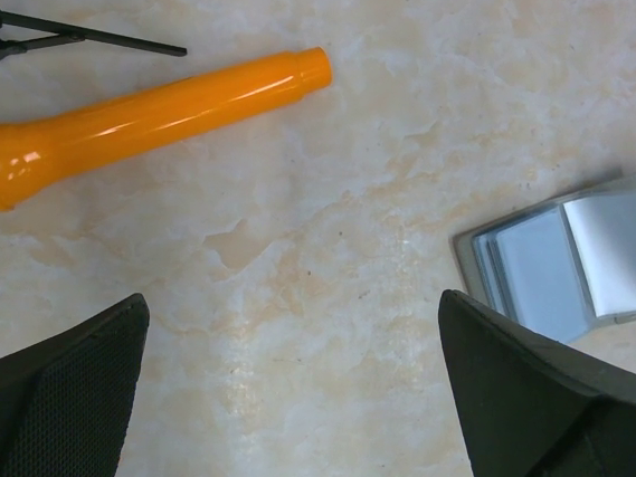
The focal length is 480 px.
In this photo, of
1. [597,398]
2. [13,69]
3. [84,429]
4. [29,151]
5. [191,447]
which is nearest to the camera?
[597,398]

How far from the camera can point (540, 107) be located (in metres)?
0.352

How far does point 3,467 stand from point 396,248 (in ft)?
0.929

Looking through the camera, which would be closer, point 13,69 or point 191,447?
point 13,69

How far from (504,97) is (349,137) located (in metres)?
0.118

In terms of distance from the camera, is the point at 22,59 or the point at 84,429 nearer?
the point at 84,429

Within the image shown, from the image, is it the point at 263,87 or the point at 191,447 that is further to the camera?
the point at 191,447

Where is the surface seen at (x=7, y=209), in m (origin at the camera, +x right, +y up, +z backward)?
(-0.170, 0.016, -0.254)

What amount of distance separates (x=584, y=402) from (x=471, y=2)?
329mm

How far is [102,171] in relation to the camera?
29.1 centimetres

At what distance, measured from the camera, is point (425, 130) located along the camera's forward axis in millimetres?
335

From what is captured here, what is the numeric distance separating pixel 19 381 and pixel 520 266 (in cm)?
31.7

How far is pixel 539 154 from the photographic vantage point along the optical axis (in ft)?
1.161

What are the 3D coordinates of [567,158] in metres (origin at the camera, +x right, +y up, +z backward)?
(0.181, 0.059, -0.359)

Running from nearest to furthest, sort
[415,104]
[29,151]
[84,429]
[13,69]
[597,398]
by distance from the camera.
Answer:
1. [597,398]
2. [84,429]
3. [29,151]
4. [13,69]
5. [415,104]

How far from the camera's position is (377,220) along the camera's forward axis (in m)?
0.330

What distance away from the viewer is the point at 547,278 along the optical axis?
0.340 m

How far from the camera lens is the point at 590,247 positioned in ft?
1.146

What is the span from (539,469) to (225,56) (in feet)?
0.932

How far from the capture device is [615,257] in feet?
1.120

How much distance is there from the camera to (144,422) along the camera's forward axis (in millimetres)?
303

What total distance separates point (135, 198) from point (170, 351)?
100 mm

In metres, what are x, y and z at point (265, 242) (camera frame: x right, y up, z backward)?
(-0.035, -0.003, -0.314)
